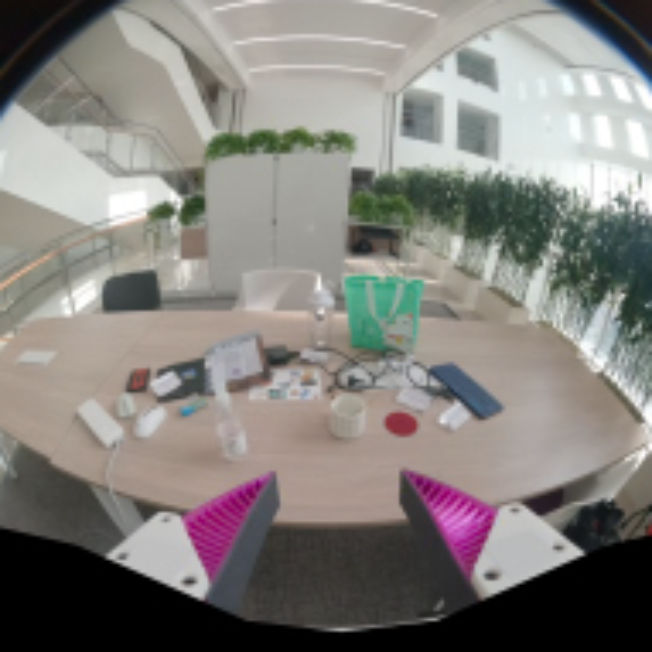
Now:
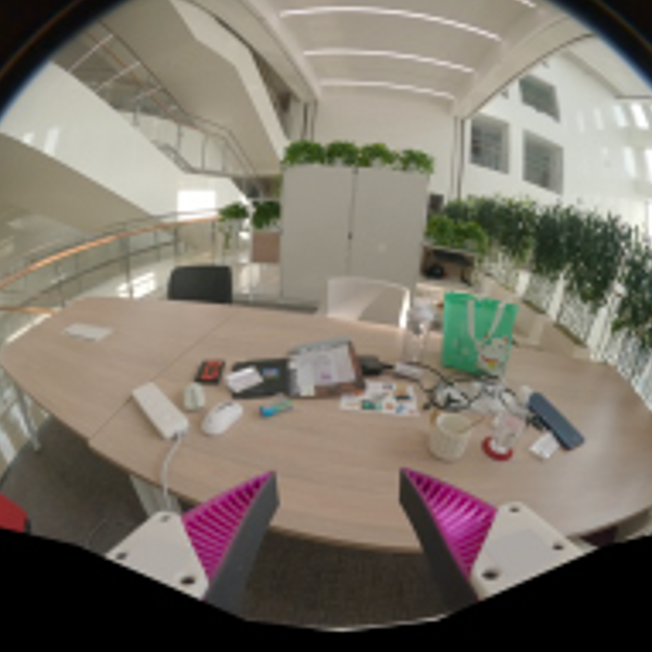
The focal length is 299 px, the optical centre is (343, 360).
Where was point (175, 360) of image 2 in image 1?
[110, 373]
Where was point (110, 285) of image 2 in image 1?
[54, 300]
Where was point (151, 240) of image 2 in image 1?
[89, 247]
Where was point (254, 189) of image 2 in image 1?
[183, 181]
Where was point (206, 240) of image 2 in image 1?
[140, 240]
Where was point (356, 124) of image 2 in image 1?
[284, 108]
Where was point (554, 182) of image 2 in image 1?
[491, 149]
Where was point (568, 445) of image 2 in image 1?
[482, 414]
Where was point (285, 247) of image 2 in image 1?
[212, 240]
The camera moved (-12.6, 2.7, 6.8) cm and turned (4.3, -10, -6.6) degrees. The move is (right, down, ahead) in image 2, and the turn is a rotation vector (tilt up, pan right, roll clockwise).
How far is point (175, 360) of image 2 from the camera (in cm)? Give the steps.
In image 1: (110, 373)
Lens distortion: too large to triangulate
Depth ≈ 87.6 cm
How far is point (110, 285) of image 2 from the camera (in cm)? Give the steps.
In image 1: (54, 300)
Lens distortion: too large to triangulate
Depth ≈ 270.9 cm
